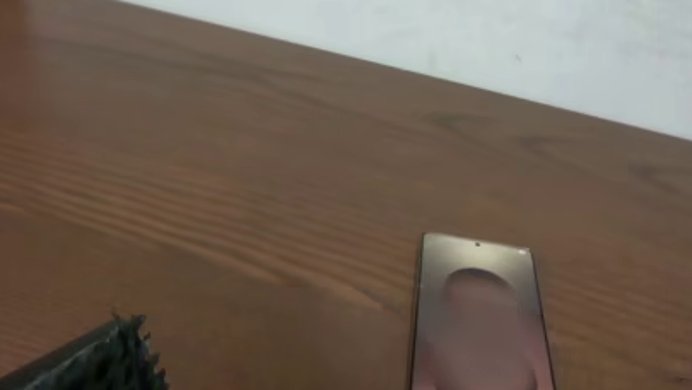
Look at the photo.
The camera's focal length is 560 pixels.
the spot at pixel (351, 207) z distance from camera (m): 0.398
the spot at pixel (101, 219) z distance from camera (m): 0.358
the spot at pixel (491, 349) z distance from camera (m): 0.296
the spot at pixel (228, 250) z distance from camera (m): 0.350
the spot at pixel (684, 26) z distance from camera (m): 0.508
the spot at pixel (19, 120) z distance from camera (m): 0.435
